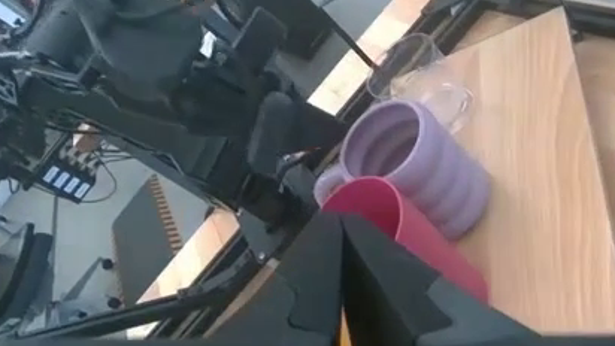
The depth of the spot at x=524, y=96 is 44 centimetres.
The vector from the spot at x=185, y=319 to the spot at x=18, y=306 has a length of 223 centimetres.
The spot at x=562, y=102 has a depth from the camera of 41 centimetres.
The range from the camera to the spot at x=361, y=69 is 72 centimetres.
The camera is separated from the spot at x=129, y=231 by 300 centimetres.
The spot at x=18, y=306 has a depth from the camera of 243 centimetres.
The spot at x=560, y=15 is at a depth of 46 centimetres.
